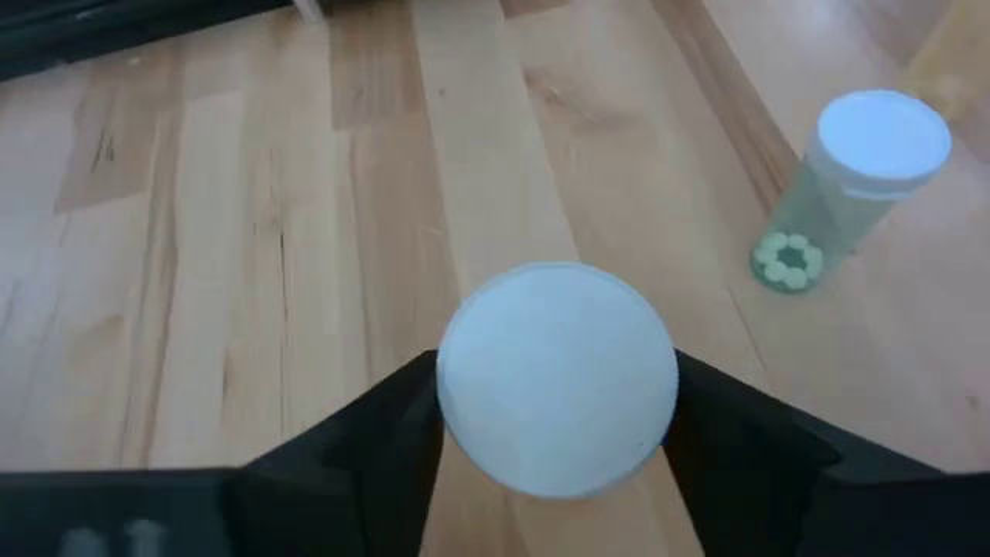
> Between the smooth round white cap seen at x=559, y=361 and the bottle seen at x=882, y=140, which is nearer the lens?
The smooth round white cap.
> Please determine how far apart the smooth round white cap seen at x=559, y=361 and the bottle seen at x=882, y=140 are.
Approx. 91 mm.
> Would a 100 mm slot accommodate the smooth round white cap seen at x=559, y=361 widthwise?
Yes.
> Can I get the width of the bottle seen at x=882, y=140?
Approx. 25 mm.
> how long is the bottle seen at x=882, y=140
Approx. 62 mm.
